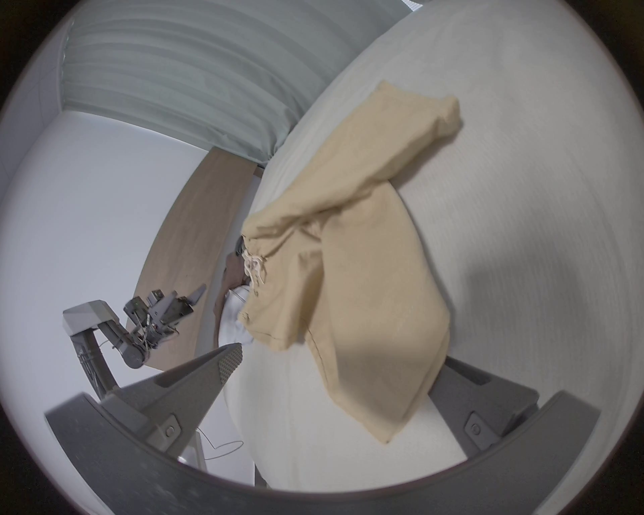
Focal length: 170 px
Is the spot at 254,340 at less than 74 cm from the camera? Yep.
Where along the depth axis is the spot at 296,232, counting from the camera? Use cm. 23.6 cm.
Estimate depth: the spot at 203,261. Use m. 0.862 m.
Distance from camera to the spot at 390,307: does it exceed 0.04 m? Yep.
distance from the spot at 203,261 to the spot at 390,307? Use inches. 40.9 in.
